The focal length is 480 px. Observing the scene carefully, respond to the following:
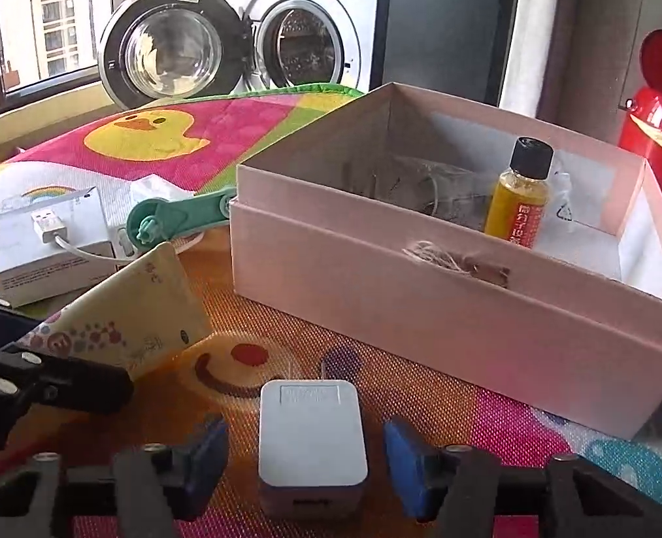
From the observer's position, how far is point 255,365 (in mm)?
197

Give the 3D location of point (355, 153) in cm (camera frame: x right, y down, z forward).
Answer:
(1.6, -7.4, 30.9)

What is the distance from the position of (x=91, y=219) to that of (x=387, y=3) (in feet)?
3.908

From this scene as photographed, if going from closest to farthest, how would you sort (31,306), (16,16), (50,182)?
1. (31,306)
2. (50,182)
3. (16,16)

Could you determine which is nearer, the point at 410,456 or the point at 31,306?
the point at 410,456

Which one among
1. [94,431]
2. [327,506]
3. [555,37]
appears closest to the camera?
[327,506]

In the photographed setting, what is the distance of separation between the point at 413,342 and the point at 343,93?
1.204 ft

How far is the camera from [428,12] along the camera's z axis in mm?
1112

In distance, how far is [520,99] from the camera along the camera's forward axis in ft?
3.513

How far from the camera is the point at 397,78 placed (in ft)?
4.151

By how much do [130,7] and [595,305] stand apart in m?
1.608

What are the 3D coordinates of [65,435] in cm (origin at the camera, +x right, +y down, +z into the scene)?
(-10.1, 6.2, 15.8)

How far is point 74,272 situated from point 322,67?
4.642 ft

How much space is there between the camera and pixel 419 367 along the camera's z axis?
20.3cm

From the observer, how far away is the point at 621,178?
11.54 inches

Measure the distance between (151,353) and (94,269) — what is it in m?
0.078

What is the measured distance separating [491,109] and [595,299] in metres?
0.203

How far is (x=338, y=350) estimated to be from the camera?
20.8 cm

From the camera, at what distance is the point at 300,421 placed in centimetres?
13.9

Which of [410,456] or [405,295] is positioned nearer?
[410,456]

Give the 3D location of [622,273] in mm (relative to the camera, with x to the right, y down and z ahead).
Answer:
(187, -1, 274)

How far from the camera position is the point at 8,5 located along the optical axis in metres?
1.533

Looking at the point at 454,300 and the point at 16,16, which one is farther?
the point at 16,16
